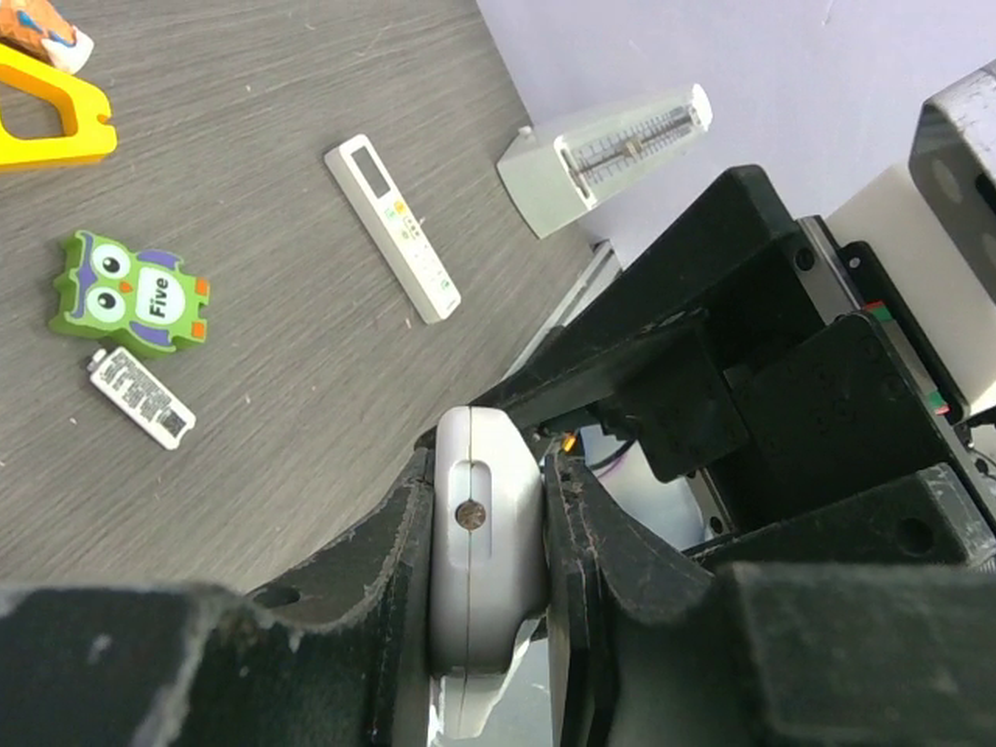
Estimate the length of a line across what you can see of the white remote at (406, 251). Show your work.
Actual span ≈ 14.9 cm
Edges: (342, 143), (446, 317)
Span in pixels = √((446 − 342)² + (317 − 143)²) = 203 px
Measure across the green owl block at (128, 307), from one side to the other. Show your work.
Actual span ≈ 5.0 cm
Edges: (119, 345), (144, 251)
Span in pixels = √((144 − 119)² + (345 − 251)²) = 97 px
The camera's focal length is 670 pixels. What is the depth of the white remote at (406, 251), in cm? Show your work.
Depth = focal length × actual span ÷ span in pixels = 670 × 14.9 ÷ 203 = 49.2 cm
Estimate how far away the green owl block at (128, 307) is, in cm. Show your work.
Depth = focal length × actual span ÷ span in pixels = 670 × 5.0 ÷ 97 = 34.5 cm
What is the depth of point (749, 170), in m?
0.163
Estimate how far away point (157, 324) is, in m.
0.342
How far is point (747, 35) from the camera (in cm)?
67.1
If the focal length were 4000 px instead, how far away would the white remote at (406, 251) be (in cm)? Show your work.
Depth = focal length × actual span ÷ span in pixels = 4000 × 14.9 ÷ 203 = 293.6 cm
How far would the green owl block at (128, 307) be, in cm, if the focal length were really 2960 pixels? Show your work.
Depth = focal length × actual span ÷ span in pixels = 2960 × 5.0 ÷ 97 = 152.6 cm
